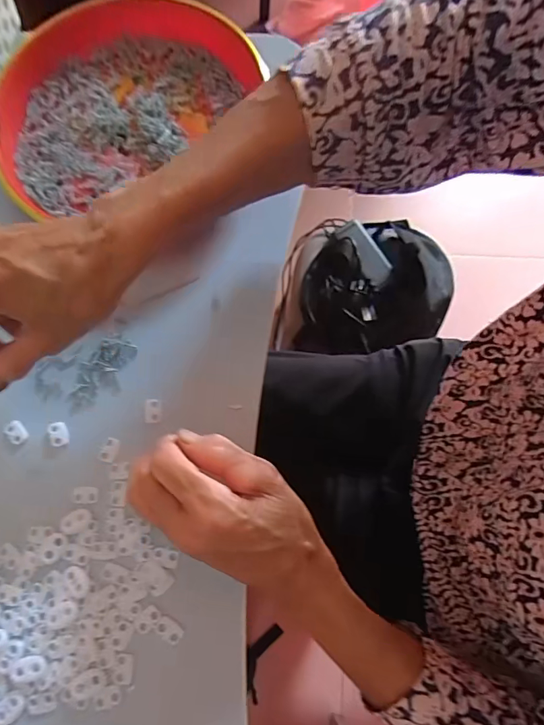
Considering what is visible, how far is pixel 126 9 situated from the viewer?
429 millimetres

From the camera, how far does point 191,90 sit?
423 millimetres

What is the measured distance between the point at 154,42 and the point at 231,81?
0.261ft

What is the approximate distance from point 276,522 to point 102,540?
0.133m

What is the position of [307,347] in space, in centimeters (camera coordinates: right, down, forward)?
(5.5, -1.0, 79.6)

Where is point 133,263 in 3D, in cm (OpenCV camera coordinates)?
(-8.1, -5.1, 25.8)

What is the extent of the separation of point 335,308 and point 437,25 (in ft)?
1.630

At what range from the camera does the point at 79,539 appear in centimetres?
26.9

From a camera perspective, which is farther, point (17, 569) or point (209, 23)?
point (209, 23)

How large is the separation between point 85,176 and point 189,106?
0.349 ft

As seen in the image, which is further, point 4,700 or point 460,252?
point 460,252

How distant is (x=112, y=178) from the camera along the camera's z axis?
1.264 feet

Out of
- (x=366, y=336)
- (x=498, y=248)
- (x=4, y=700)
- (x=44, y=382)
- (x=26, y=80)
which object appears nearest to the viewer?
(x=4, y=700)

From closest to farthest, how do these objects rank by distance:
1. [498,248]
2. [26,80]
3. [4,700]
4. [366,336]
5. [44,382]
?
[4,700] < [44,382] < [26,80] < [366,336] < [498,248]

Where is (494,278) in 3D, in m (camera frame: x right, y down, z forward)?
(0.565, -0.183, 1.285)

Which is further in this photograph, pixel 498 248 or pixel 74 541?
pixel 498 248

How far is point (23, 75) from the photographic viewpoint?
1.327ft

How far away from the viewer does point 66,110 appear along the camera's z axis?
410 mm

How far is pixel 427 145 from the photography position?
309mm

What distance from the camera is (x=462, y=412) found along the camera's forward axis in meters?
0.391

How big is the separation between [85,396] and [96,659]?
18.4cm

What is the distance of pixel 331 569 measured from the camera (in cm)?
24.2

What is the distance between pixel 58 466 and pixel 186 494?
134 mm
